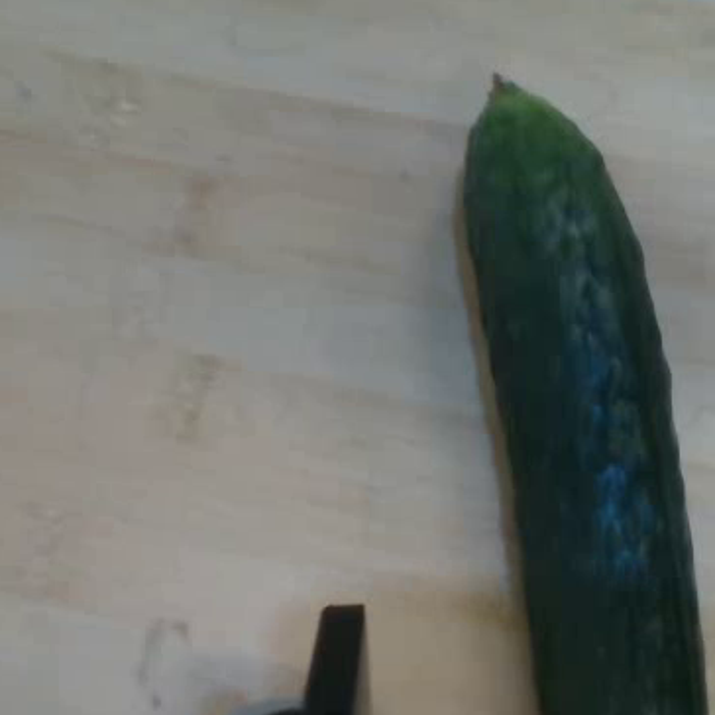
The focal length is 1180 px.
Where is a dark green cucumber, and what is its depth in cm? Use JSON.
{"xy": [582, 376], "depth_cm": 25.8}
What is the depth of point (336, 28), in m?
0.329
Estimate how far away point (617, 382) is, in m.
0.257
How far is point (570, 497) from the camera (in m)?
0.257
